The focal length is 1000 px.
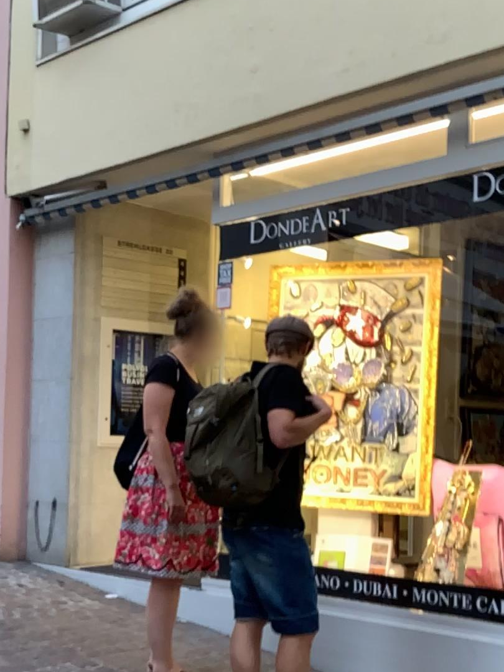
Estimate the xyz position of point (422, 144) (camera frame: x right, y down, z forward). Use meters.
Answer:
(0.77, -0.86, 4.64)

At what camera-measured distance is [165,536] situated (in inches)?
164

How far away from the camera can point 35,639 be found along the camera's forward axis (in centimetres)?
461

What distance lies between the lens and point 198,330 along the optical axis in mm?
4459

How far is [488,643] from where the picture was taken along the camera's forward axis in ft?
13.5

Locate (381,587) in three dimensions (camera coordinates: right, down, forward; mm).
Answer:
(605, 1180, 4641)

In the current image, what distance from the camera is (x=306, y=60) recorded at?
4861mm

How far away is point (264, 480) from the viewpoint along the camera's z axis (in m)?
3.67

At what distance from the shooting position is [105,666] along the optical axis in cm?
434

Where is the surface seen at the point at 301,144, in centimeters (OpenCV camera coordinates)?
(23, -92, 492)

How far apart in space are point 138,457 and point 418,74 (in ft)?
6.75

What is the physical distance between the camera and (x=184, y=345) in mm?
4419

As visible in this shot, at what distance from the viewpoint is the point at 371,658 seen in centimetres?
450
